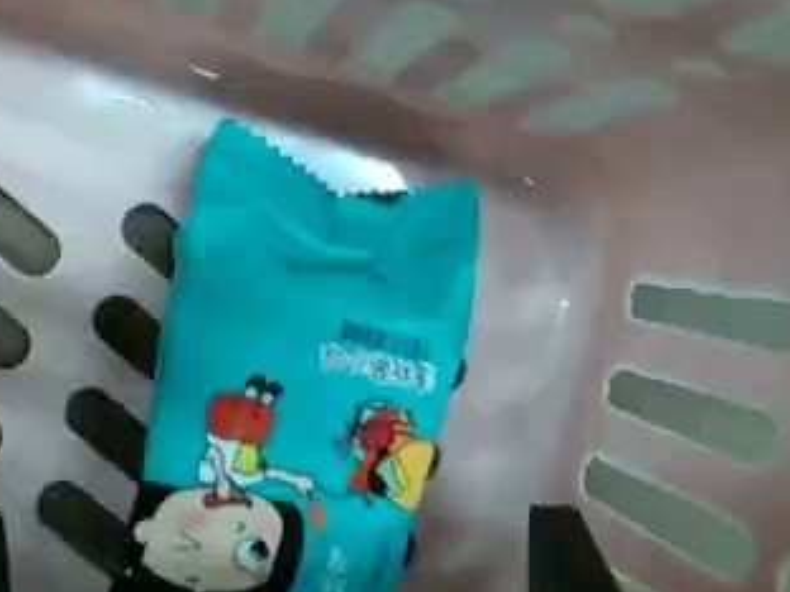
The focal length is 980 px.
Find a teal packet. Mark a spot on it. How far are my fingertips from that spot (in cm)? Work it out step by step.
Where the fingertips would meet: pixel (276, 524), depth: about 15.6 cm
Teal packet: pixel (279, 456), depth: about 15.2 cm
Ahead = object depth - fingertip depth = 15.2 - 15.6 = -0.4 cm
Right of the fingertips: about 0.1 cm
Down from the fingertips: about -1.2 cm
Total distance = sqrt(ahead^2 + right^2 + down^2) = sqrt((-0.4)^2 + 0.1^2 + (-1.2)^2) = 1.3 cm
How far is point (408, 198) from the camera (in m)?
0.17
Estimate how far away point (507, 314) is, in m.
0.19
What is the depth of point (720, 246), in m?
0.15
